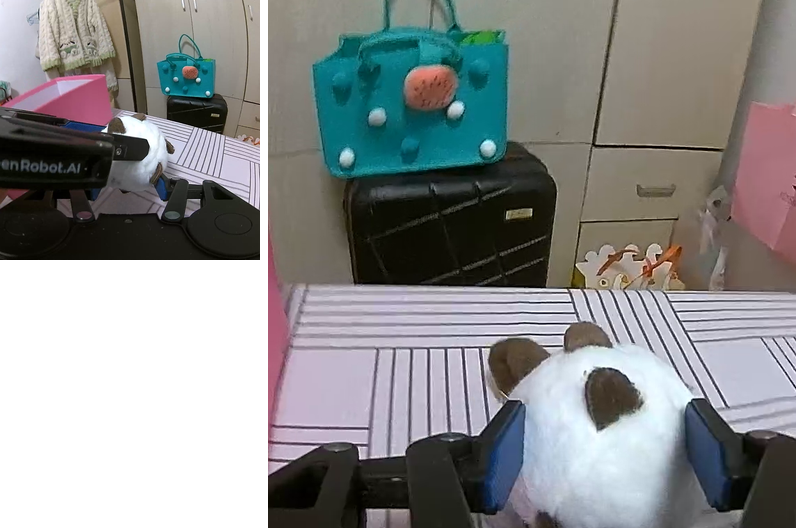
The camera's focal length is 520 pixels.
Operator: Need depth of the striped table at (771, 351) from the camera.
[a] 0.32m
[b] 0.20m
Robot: [a] 0.32m
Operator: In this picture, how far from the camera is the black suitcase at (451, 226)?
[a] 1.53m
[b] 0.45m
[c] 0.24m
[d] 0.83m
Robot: [d] 0.83m
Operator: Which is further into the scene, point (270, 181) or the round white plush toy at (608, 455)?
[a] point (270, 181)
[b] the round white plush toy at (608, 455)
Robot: [a] point (270, 181)
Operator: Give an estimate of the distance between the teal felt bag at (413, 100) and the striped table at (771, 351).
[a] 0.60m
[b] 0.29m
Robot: [a] 0.60m
